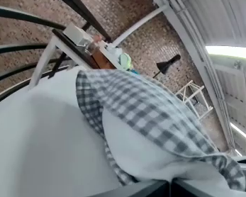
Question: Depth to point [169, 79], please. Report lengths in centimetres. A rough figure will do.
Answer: about 299 centimetres

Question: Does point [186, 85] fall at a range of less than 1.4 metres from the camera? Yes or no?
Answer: no

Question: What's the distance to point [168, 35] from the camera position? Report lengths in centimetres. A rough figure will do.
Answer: about 261 centimetres

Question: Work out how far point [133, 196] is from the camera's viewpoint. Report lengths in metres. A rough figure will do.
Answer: about 0.06 metres

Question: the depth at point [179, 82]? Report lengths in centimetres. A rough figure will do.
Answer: about 302 centimetres

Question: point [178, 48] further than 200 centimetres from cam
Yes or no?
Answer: yes

